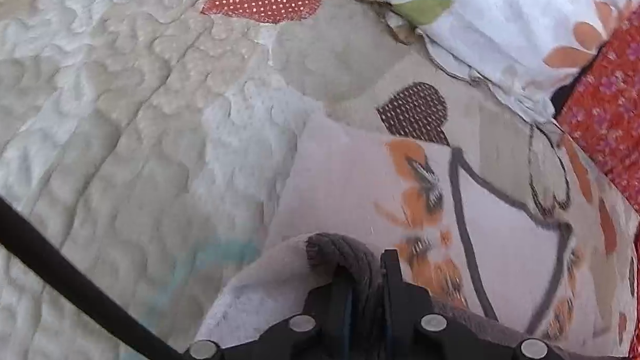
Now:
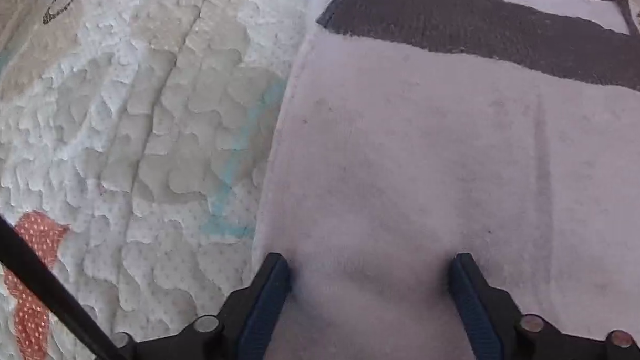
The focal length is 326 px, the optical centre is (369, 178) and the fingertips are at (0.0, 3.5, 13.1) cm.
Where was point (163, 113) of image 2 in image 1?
[88, 214]
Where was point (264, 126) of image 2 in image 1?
[186, 296]
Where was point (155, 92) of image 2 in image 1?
[84, 177]
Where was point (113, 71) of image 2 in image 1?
[49, 110]
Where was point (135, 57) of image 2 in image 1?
[77, 107]
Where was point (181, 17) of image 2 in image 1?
[145, 73]
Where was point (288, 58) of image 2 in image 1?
[235, 213]
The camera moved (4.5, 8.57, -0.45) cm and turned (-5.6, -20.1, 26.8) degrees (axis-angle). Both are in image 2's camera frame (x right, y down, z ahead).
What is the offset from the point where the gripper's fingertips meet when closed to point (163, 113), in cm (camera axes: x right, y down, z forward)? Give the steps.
Match in image 1: (88, 214)
Lens distortion: too large to triangulate
Depth by eye ≈ 14.9 cm
Right of the camera ≈ -11.1 cm
Down from the camera ≈ -3.5 cm
From the fingertips = (right, down, depth) - fingertips = (-11.1, -3.5, 14.9) - (0.0, 3.5, 13.1) = (-11.1, -7.0, 1.8) cm
Would closing now pinch that exact spot? no
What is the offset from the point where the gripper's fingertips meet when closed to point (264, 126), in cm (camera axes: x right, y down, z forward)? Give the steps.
Match in image 1: (186, 296)
Lens distortion: too large to triangulate
Depth by eye ≈ 15.1 cm
Right of the camera ≈ -5.1 cm
Down from the camera ≈ -2.5 cm
From the fingertips = (right, down, depth) - fingertips = (-5.1, -2.5, 15.1) - (0.0, 3.5, 13.1) = (-5.1, -6.0, 2.0) cm
Would closing now pinch that exact spot? no
